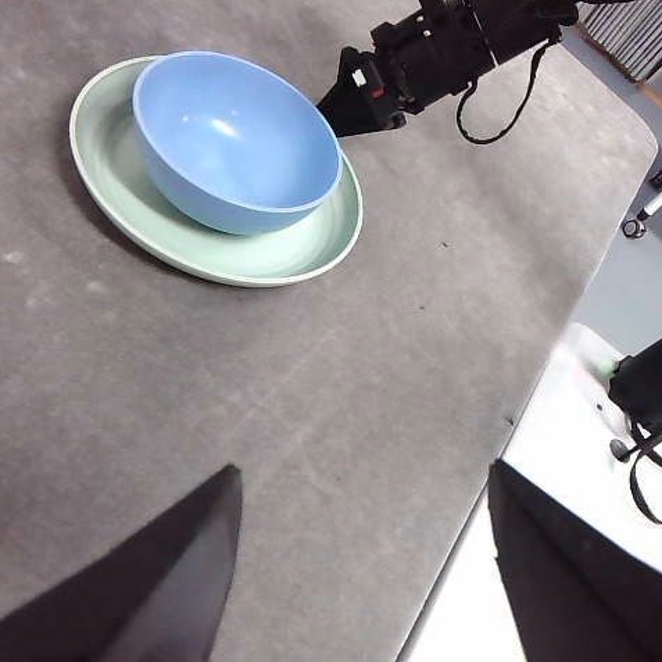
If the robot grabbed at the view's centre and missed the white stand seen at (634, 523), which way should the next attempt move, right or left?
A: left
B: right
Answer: B
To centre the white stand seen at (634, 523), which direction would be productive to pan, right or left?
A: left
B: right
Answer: B
